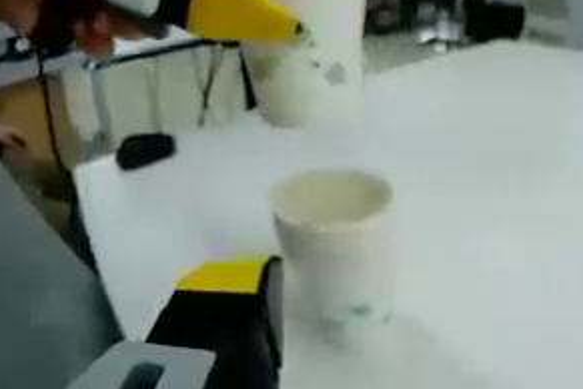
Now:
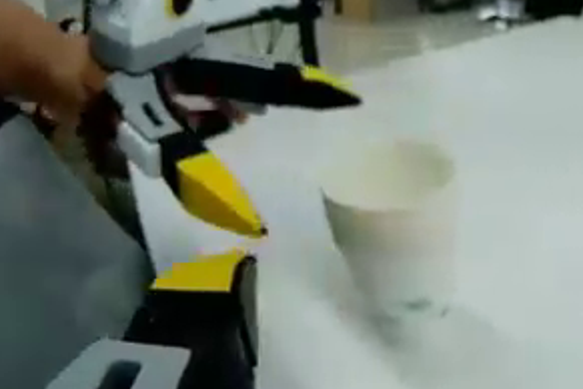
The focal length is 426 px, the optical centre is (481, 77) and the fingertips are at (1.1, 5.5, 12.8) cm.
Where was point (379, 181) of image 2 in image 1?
[324, 199]
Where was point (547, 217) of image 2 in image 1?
[487, 234]
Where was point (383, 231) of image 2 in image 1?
[329, 245]
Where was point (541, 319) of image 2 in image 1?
[485, 331]
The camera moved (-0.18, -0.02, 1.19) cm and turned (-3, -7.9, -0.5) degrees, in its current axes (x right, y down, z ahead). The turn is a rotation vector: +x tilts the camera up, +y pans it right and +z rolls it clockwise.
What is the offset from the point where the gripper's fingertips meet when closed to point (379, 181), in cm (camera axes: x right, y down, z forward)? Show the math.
In image 1: (324, 199)
Lens distortion: too large to triangulate
Depth by eye ≈ 23.2 cm
Right of the camera ≈ -5.8 cm
Down from the camera ≈ 5.9 cm
From the fingertips = (right, down, depth) - fingertips = (-5.8, 5.9, 23.2) - (1.1, 5.5, 12.8) = (-6.9, 0.4, 10.4) cm
Between the fingers? no
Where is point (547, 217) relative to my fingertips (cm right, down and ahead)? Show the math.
In image 1: (487, 234)
Lens distortion: small
Without the rotation = (487, 234) rotated by (3, 7.9, 0.5) degrees = (544, 211)
Disparity in y = 211 - 217 = -6 px, too small to triangulate
Depth by eye ≈ 35.3 cm
Right of the camera ≈ 5.8 cm
Down from the camera ≈ 12.2 cm
From the fingertips = (right, down, depth) - fingertips = (5.8, 12.2, 35.3) - (1.1, 5.5, 12.8) = (4.7, 6.7, 22.5) cm
Between the fingers? no
